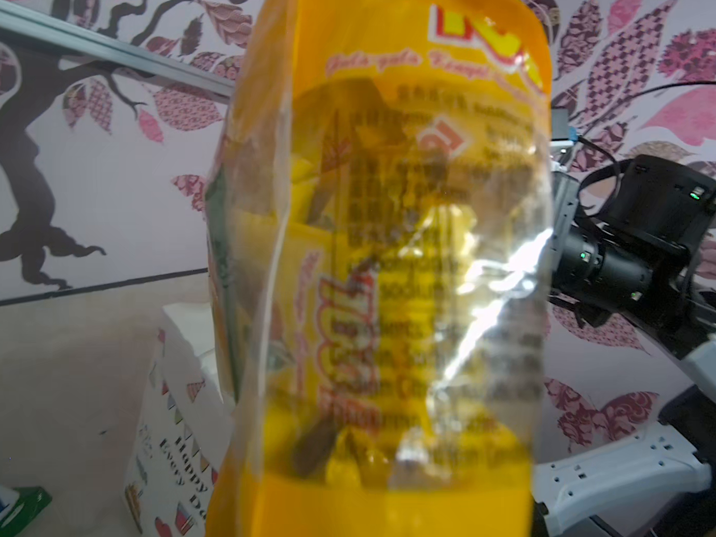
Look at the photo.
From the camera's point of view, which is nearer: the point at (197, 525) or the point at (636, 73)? the point at (197, 525)
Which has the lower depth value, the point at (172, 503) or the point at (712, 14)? the point at (172, 503)
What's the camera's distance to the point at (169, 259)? 31.6 inches
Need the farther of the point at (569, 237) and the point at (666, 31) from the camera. the point at (666, 31)
